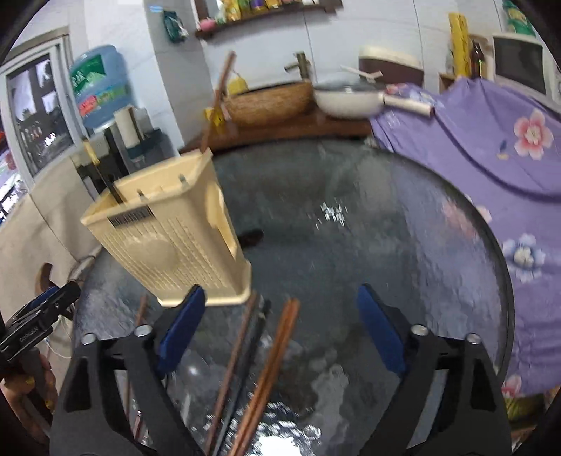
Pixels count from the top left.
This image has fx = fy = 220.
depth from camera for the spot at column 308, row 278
Approx. 25.0 cm
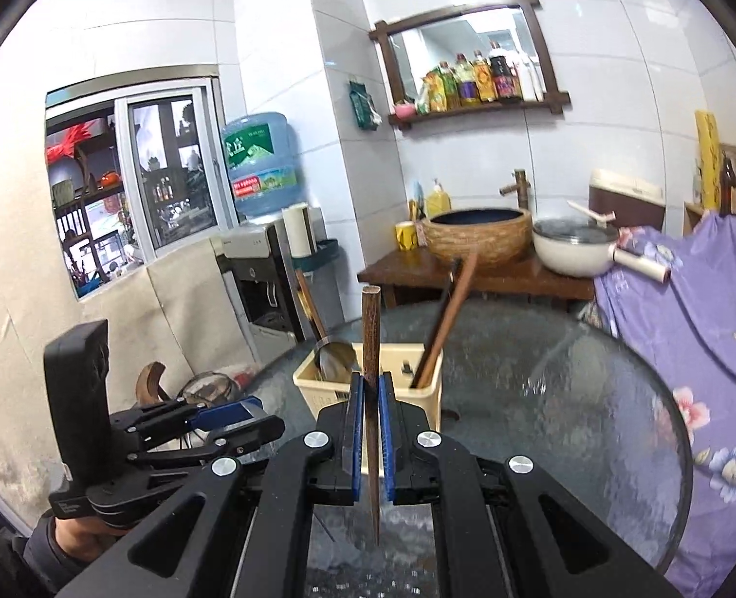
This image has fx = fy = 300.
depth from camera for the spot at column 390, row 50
Approx. 100.4 cm
